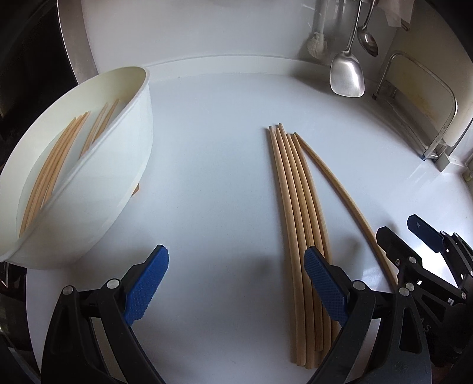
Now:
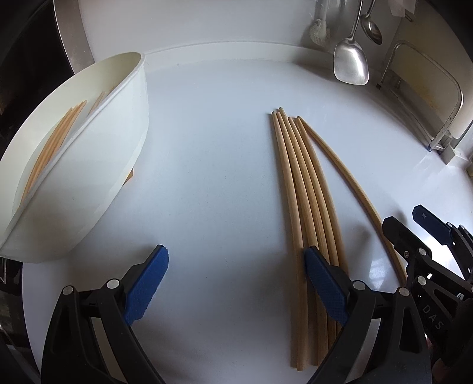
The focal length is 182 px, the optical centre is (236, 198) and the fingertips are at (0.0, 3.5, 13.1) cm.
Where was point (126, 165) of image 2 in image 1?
[133, 180]
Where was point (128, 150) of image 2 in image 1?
[135, 166]
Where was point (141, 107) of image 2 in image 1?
[146, 125]
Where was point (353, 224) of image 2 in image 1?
[343, 235]
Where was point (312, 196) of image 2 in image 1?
[305, 209]
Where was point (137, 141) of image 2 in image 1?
[143, 158]
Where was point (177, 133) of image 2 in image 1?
[179, 148]
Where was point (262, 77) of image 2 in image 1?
[261, 91]
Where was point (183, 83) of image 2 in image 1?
[184, 97]
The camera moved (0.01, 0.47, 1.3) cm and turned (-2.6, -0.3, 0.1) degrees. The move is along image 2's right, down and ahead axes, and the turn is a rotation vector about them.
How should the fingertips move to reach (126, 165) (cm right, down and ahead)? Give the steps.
Match in image 1: (133, 180)
Lens distortion: too large to triangulate
Estimated depth ≈ 12.5 cm
Right of the camera ≈ -8.9 cm
Down from the camera ≈ -2.6 cm
Offset = (right, down, depth) - fingertips = (-8.9, -2.6, 12.5) - (0.0, 3.5, 13.1) = (-8.9, -6.1, -0.6) cm
Between the fingers? no
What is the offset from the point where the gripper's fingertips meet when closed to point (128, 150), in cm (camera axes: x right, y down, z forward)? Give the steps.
Match in image 1: (135, 166)
Lens distortion: too large to triangulate
Estimated depth ≈ 12.1 cm
Right of the camera ≈ -8.5 cm
Down from the camera ≈ -3.7 cm
Offset = (right, down, depth) - fingertips = (-8.5, -3.7, 12.1) - (0.0, 3.5, 13.1) = (-8.5, -7.2, -1.0) cm
Between the fingers? no
